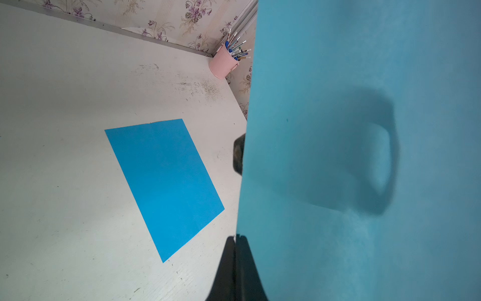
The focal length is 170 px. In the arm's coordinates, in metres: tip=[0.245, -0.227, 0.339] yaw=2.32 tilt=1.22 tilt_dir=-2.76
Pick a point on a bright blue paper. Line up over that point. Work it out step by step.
Bright blue paper: pixel (174, 192)
Going straight down, the gripper lands at: (107, 263)
Offset right in the picture: about 0.094 m
Offset up in the picture: about 0.145 m
Picture right, in the arm's axes = (cos(yaw), sin(yaw)) = (cos(2.32), sin(2.32)) = (-0.681, 0.732)
Picture up, in the arm's axes = (-sin(yaw), cos(yaw)) = (-0.732, -0.681)
Move = offset right * picture right + offset up * picture up = 0.094 * (-0.681, 0.732) + 0.145 * (-0.732, -0.681) = (-0.170, -0.030) m
Goal = tip + move = (0.245, -0.227) + (-0.170, -0.030) = (0.075, -0.257) m
Distance to move = sqrt((-0.170)^2 + (-0.030)^2) = 0.173 m
Lined up already (within 0.02 m)? 0.173 >= 0.02, so no
